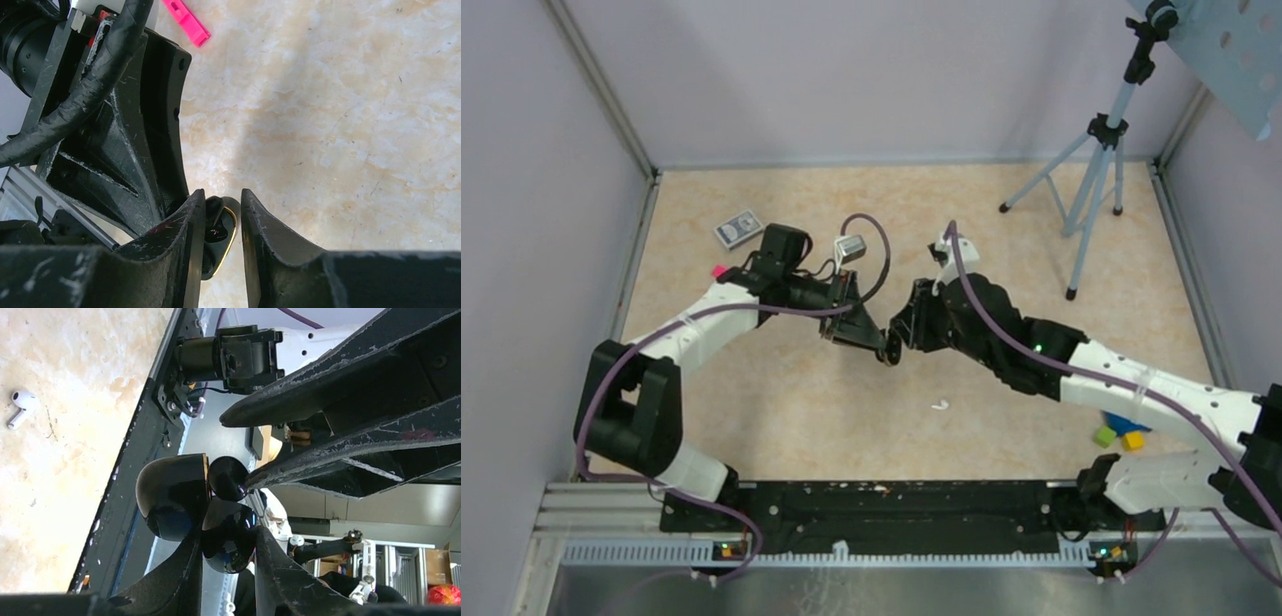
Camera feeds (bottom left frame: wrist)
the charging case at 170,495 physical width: 3 centimeters
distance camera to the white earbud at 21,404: 26 centimeters
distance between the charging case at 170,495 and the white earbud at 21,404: 20 centimeters
